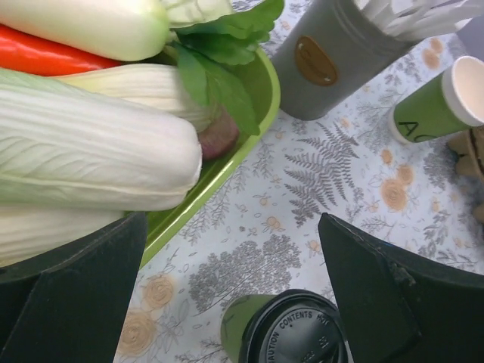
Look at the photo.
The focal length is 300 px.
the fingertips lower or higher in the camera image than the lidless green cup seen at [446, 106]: lower
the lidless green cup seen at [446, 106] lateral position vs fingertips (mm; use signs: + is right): 252
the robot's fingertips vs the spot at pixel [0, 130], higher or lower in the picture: lower
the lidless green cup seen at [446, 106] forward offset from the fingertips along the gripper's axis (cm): 21.6
